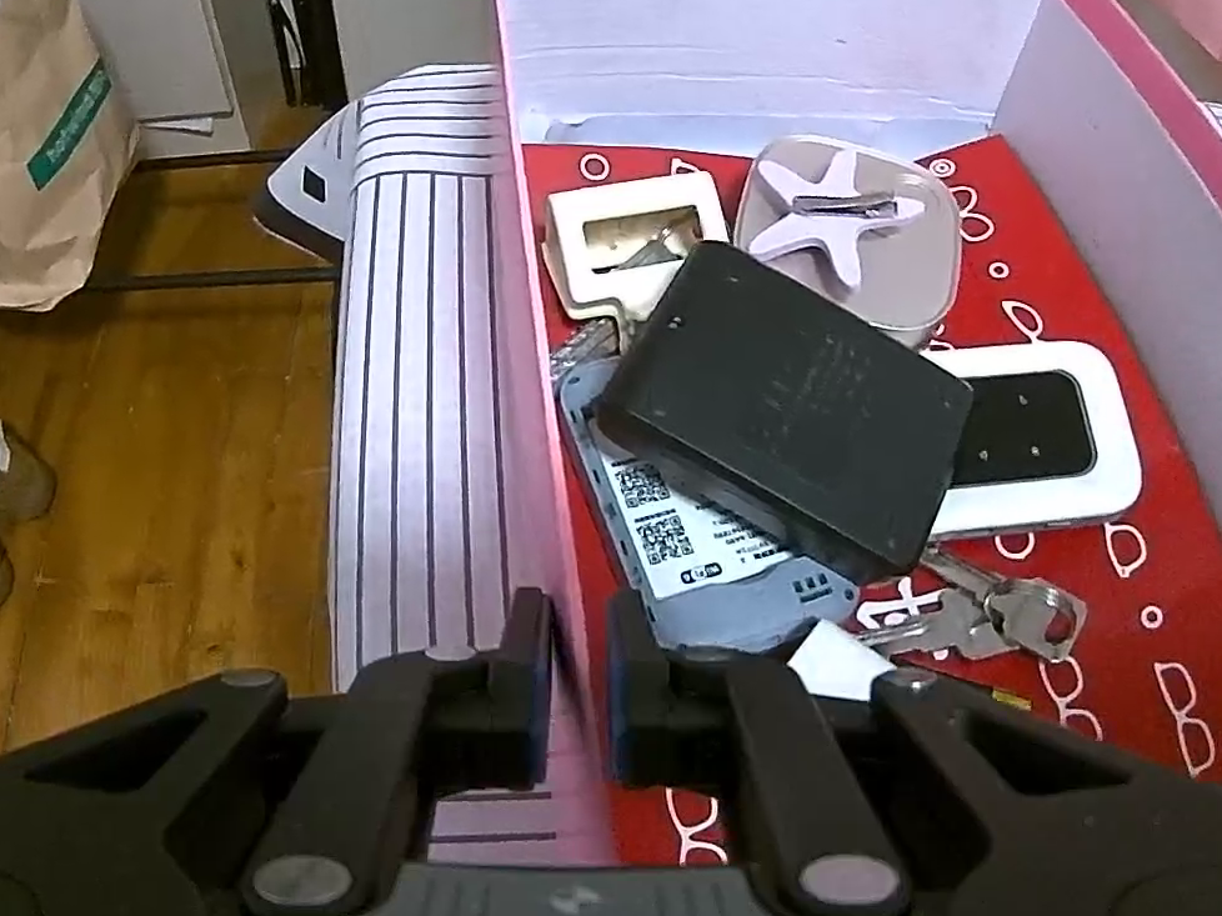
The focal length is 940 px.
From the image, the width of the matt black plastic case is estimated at 9.0 cm.
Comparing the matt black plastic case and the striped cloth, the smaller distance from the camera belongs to the matt black plastic case.
